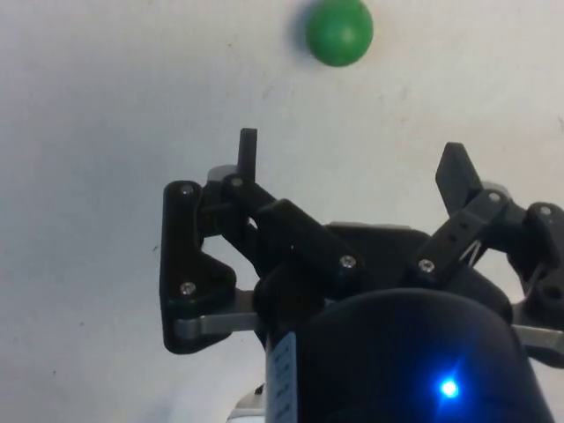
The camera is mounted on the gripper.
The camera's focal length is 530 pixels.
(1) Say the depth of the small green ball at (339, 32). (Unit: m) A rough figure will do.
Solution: 0.32
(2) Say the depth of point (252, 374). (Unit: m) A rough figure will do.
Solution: 0.60
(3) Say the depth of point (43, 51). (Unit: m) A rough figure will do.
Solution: 0.36
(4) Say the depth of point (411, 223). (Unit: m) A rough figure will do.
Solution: 0.47
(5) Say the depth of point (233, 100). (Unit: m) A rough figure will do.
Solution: 0.39
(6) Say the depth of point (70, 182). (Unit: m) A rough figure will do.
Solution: 0.43
